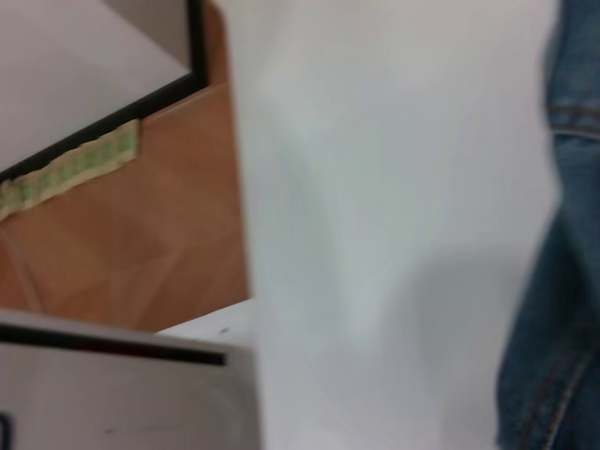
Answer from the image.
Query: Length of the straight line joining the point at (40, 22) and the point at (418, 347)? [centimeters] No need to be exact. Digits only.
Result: 103
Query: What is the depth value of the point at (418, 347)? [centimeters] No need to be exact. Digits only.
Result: 25
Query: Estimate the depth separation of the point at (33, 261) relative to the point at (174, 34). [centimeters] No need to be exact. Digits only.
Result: 30
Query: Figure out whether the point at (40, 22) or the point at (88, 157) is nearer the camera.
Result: point at (40, 22)
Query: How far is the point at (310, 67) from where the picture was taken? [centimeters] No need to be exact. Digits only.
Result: 31
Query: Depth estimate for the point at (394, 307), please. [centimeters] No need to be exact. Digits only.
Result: 26
